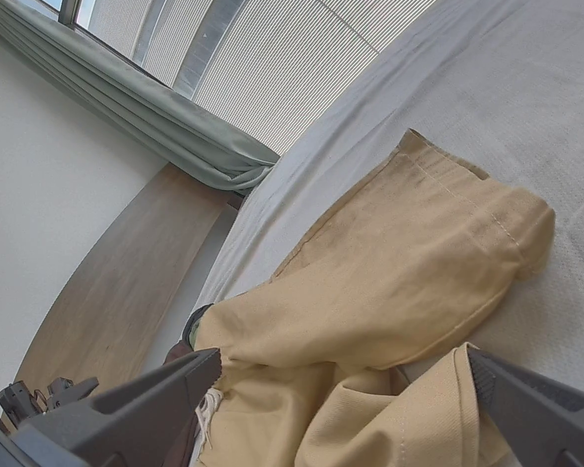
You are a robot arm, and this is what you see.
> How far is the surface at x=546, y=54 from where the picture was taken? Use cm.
12.0 cm
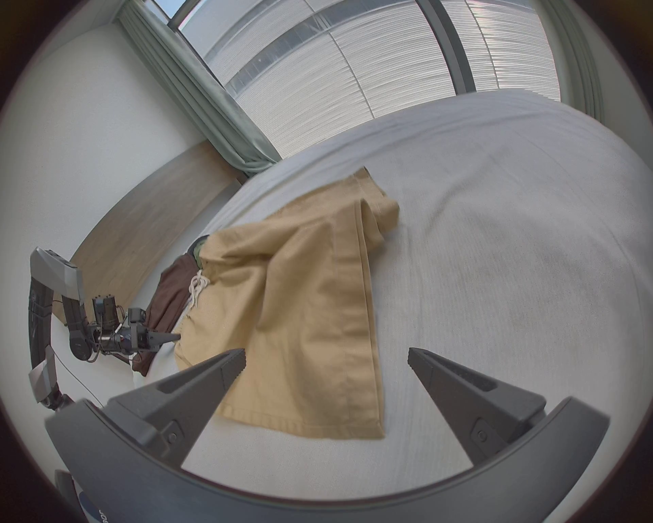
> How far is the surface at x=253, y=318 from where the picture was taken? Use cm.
20.3 cm
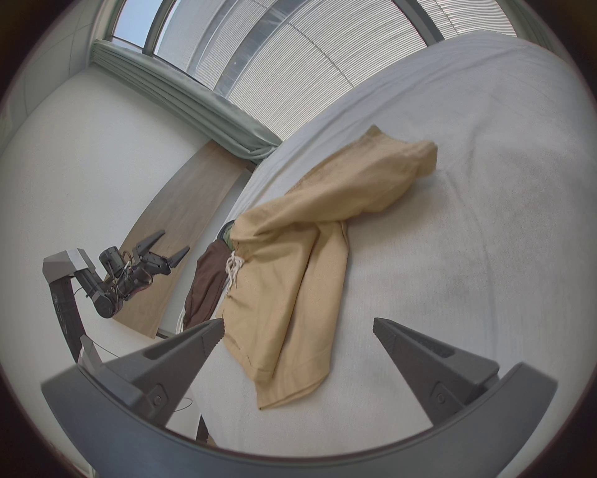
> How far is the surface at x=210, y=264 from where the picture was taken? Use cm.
51.1 cm
